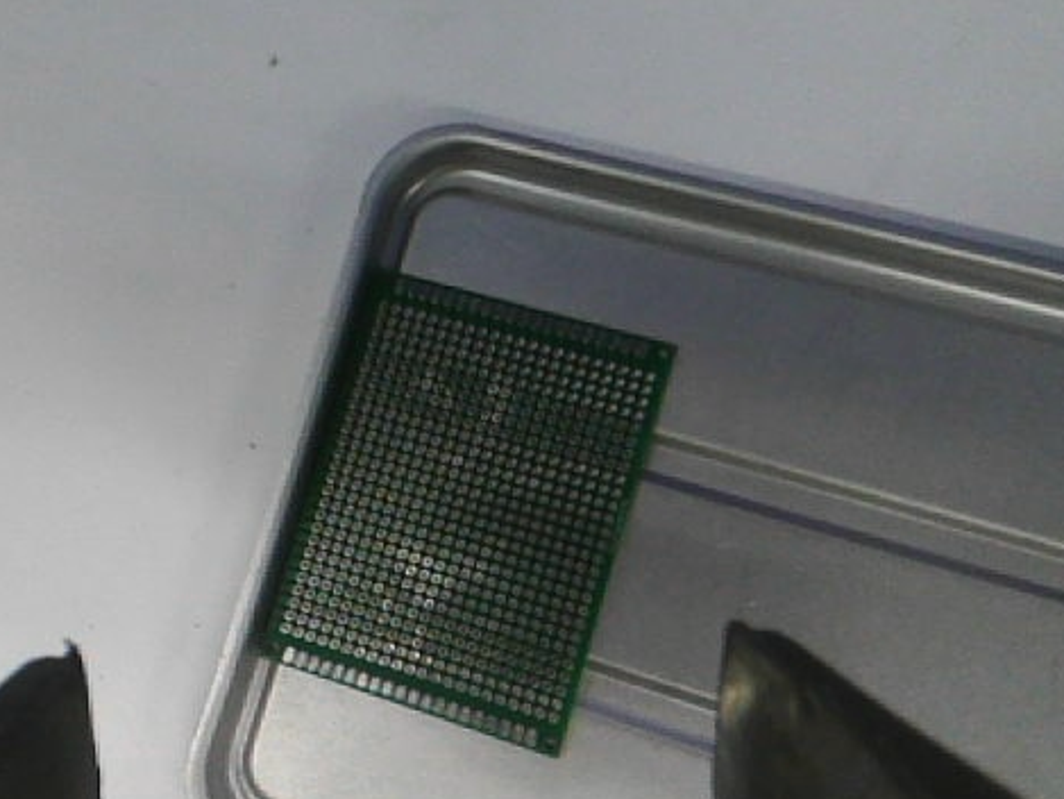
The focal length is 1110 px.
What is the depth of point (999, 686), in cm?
20.1
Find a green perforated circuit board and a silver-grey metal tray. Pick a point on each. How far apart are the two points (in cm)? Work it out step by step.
Green perforated circuit board: pixel (475, 509), depth ≈ 21.7 cm
Silver-grey metal tray: pixel (754, 223), depth ≈ 21.4 cm
Offset in the image plane ≈ 7.6 cm
Depth offset = 21.7 − 21.4 = 0.3 cm
Total distance = √(offset in the image plane² + depth offset²) = √(7.6² + 0.3²) = 7.6 cm
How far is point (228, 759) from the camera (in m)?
0.220
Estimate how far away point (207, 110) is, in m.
0.240
